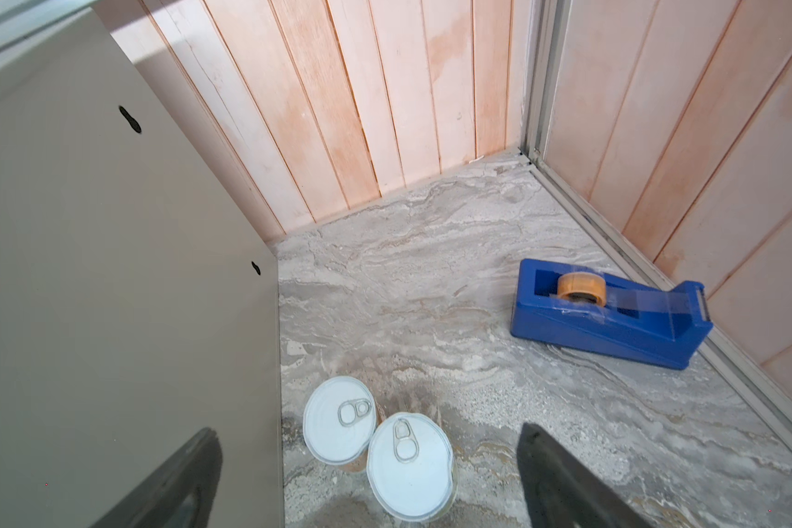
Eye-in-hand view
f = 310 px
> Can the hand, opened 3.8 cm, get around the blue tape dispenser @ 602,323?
No
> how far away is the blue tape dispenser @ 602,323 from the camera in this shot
28.5 cm
